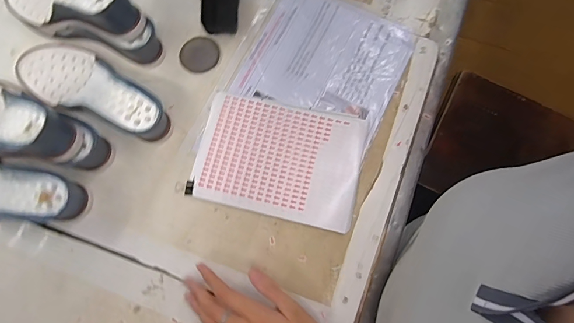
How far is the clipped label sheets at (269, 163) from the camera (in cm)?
46.4
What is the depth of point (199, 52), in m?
0.500
